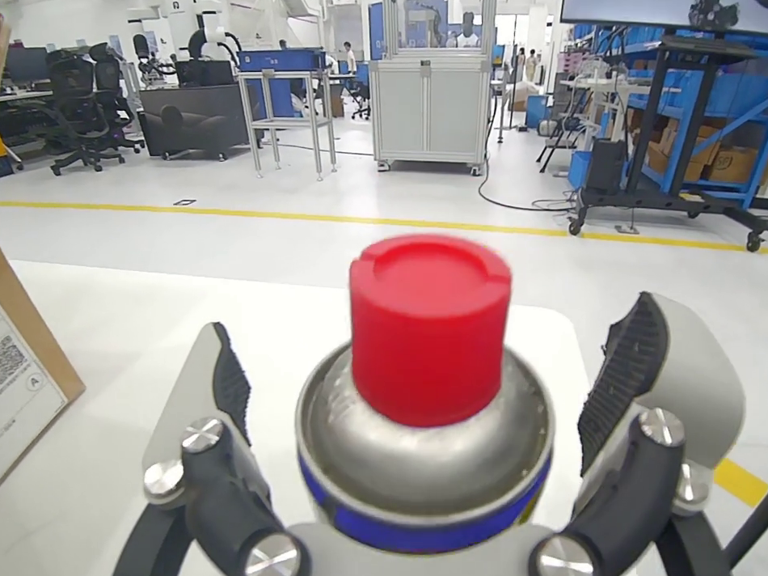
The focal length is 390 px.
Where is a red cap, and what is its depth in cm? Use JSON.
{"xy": [424, 342], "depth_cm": 6.6}
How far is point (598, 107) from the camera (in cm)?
287.6
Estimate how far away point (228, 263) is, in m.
1.938
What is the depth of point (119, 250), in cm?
204.7
